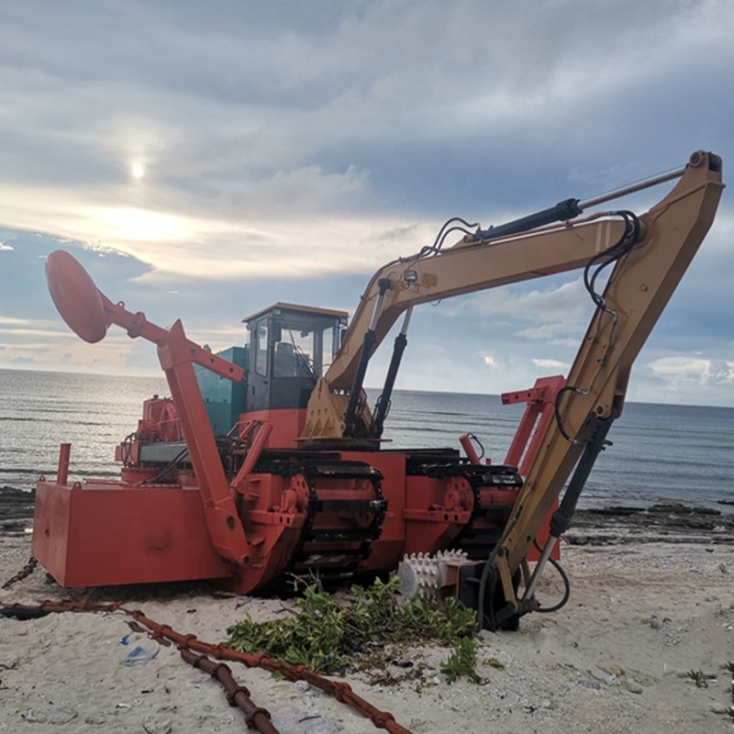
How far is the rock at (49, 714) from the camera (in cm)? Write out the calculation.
Edges: (21, 714), (76, 718)
Actual size ≈ 33.0 cm
Size in the image = √((76 - 21)² + (718 - 714)²) = 55 px
Focal length ≈ 810 px
Depth = focal length · actual size / size in the image = 810 · 33.0 / 55 = 486.0 cm
